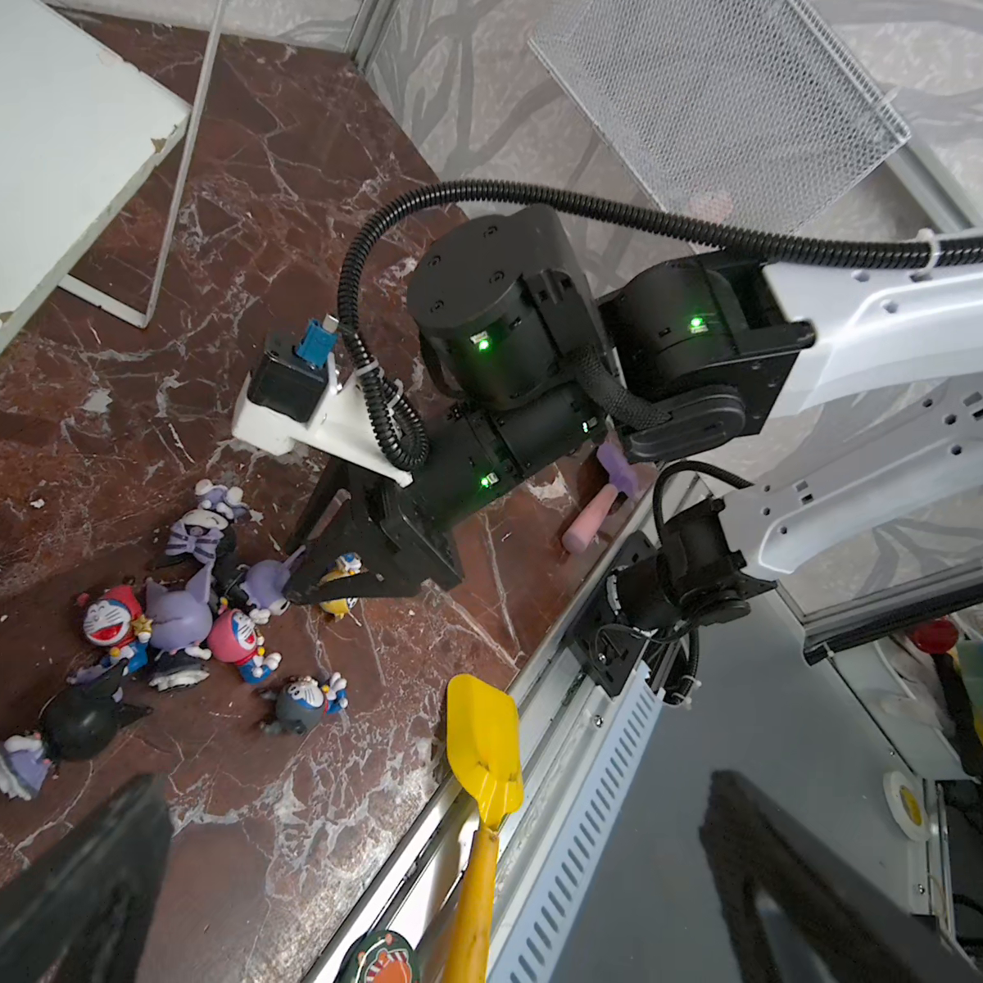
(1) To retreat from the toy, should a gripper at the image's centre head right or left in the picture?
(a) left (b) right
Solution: (b) right
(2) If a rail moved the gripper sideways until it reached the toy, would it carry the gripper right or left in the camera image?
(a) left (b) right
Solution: (a) left
